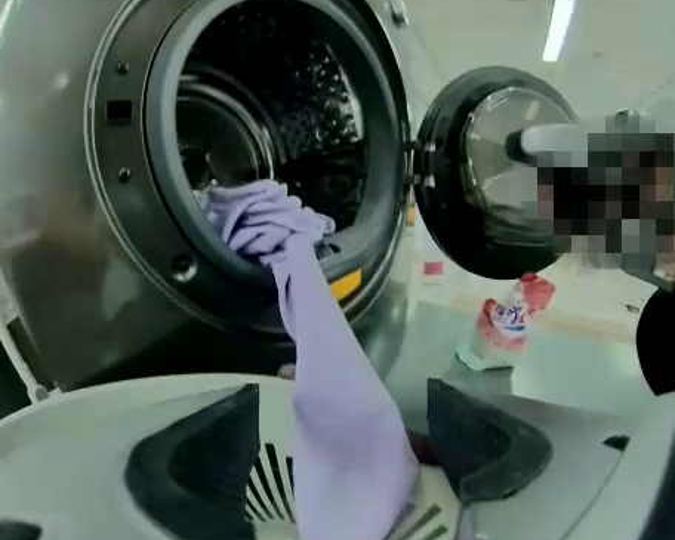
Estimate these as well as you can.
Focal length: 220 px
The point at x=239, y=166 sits 61.5cm from the camera.
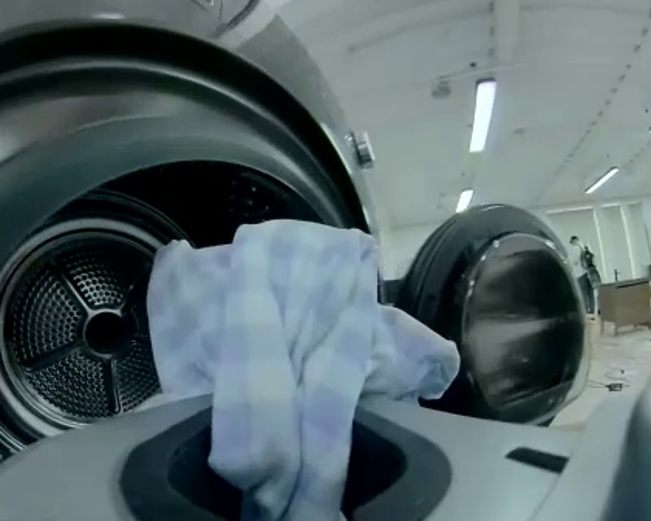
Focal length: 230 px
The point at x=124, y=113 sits 5.9cm from the camera.
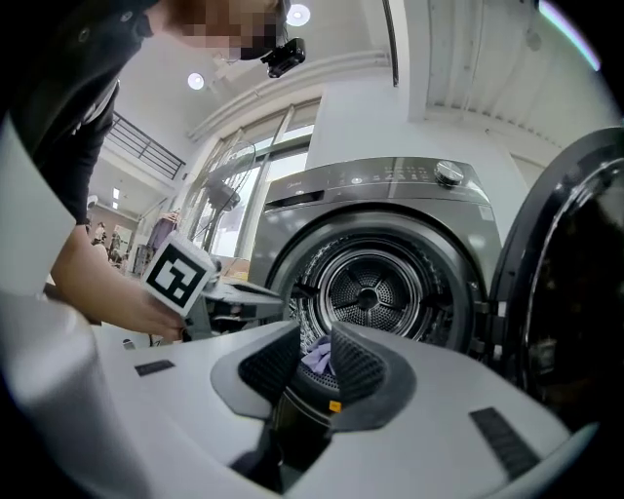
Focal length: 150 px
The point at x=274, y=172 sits 209.3cm from the camera.
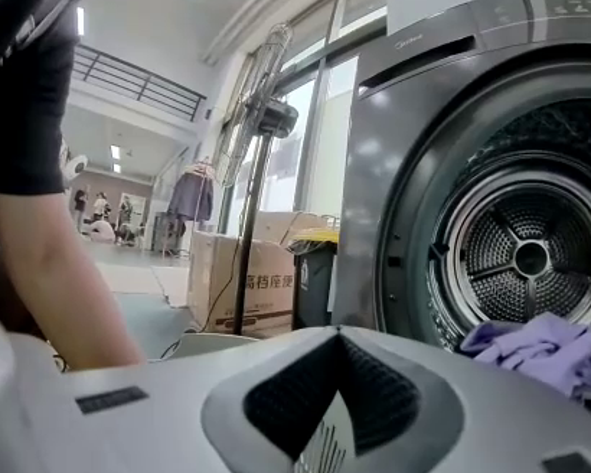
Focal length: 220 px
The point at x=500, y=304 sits 42.7cm from the camera.
